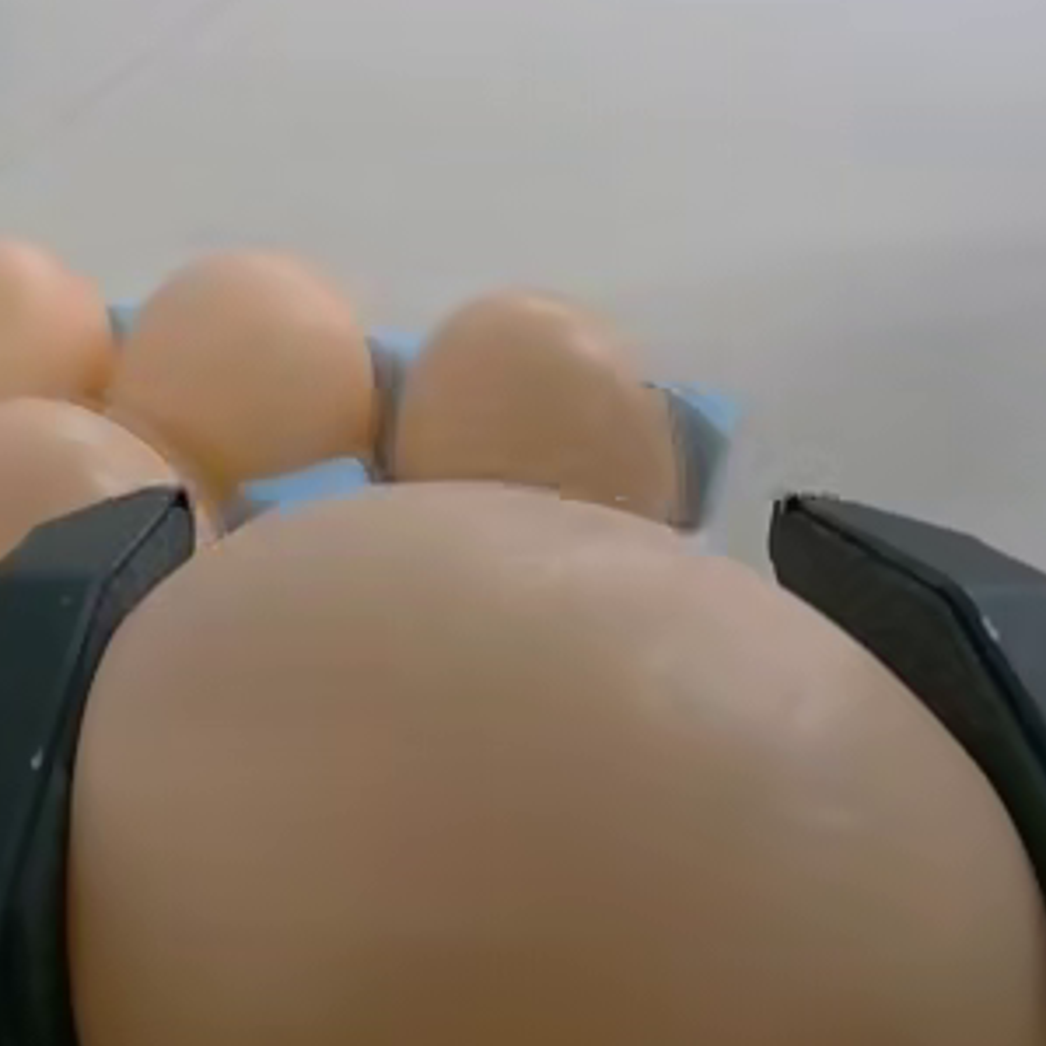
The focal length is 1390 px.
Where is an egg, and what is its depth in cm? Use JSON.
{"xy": [550, 925], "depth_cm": 5.9}
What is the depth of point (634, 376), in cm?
21.2
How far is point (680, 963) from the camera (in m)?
0.058
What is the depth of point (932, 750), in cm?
6.7
